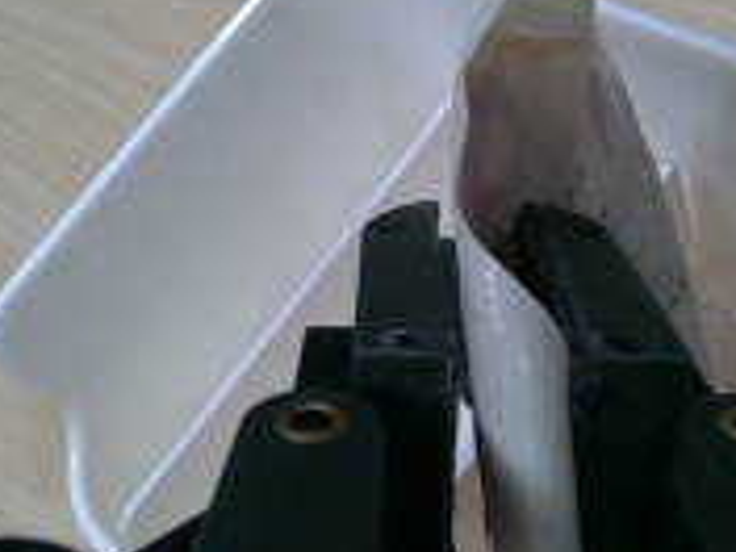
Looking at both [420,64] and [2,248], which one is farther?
[2,248]

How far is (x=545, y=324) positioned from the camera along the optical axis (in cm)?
8.1

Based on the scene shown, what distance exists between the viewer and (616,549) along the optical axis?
0.257 feet

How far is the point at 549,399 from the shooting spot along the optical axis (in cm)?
7.9

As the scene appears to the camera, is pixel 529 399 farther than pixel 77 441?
No

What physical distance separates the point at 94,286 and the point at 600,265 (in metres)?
0.133

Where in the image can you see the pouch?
(549, 156)

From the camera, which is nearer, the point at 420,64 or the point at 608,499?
the point at 608,499

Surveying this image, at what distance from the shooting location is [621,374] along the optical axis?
0.074 metres

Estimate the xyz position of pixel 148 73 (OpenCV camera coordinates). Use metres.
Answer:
(-0.081, -0.075, 0.334)

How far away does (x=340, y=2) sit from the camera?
20.4 cm

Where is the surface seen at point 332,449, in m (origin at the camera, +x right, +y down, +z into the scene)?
(-0.003, 0.013, 0.067)

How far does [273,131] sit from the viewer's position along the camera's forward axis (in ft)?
0.690

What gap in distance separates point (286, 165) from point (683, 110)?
93 mm

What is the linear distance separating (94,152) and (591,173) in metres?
0.255

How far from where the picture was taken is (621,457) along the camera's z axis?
0.076 metres

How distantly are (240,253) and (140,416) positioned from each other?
0.147 ft

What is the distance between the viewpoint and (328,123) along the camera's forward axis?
0.724 feet
